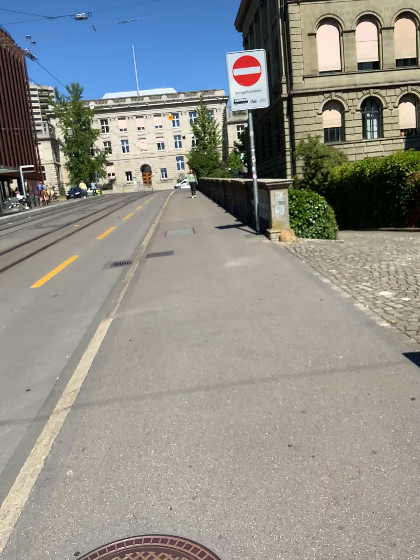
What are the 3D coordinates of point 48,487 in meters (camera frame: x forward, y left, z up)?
(2.25, 0.78, -1.01)

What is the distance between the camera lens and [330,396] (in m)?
2.77

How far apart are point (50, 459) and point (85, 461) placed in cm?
22

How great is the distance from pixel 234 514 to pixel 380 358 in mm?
1745

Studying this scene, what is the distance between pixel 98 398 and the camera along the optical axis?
3.08 meters

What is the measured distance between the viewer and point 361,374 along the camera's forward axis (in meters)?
3.04

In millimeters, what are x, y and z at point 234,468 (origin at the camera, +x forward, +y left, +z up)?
(2211, -109, -895)

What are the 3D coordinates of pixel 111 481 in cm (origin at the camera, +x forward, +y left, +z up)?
(223, 47, -96)

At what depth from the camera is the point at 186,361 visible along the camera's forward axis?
11.6ft

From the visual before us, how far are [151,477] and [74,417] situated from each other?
0.85 m

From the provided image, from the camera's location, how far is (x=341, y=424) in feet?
8.06

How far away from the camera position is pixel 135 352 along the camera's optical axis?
12.5ft

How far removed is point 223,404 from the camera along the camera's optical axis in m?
2.81

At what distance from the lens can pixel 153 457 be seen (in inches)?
93.5

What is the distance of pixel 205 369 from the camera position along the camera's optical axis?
333 centimetres

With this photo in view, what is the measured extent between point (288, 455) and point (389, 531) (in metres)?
0.59
